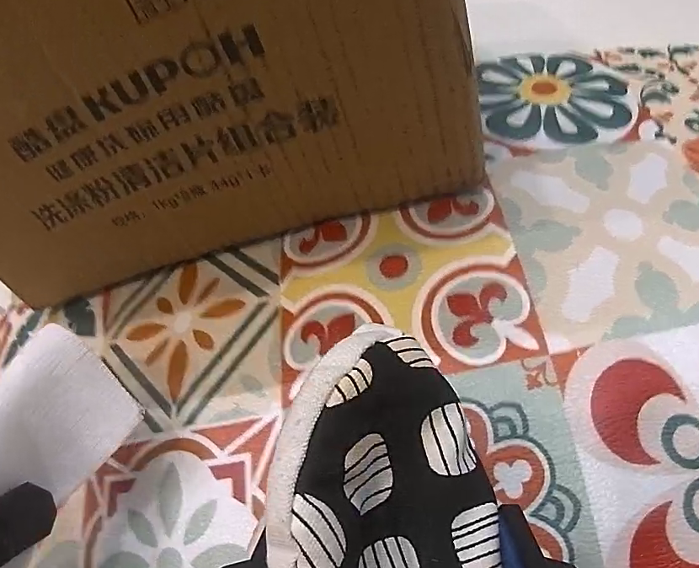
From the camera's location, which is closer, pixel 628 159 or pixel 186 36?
pixel 186 36

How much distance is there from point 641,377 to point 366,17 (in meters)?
0.140

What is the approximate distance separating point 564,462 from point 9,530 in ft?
0.541

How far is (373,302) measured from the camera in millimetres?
188

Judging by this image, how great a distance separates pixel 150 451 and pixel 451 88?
167 mm

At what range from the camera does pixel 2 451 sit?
12.7cm

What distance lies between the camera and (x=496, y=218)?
0.197 m

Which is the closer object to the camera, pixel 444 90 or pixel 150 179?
pixel 444 90

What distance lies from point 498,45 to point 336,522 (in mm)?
286

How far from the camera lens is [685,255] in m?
0.165

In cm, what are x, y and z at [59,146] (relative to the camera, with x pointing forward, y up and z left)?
(16.8, 5.6, 10.7)

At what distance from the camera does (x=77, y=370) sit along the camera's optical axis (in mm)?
150

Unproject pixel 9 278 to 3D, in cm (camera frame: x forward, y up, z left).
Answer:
(21.8, 1.1, 16.8)

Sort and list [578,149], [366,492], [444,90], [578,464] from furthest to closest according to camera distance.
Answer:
[578,149], [444,90], [578,464], [366,492]

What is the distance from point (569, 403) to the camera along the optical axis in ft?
0.477

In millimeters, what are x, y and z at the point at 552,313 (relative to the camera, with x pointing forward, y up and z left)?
(166, -8, -68)

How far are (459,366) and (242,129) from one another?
0.359ft

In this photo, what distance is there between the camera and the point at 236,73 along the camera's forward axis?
156mm

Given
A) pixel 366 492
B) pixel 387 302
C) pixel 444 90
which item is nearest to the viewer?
pixel 366 492

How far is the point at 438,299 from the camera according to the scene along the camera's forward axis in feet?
0.595

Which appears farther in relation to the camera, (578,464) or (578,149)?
(578,149)

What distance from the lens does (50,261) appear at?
0.214 meters
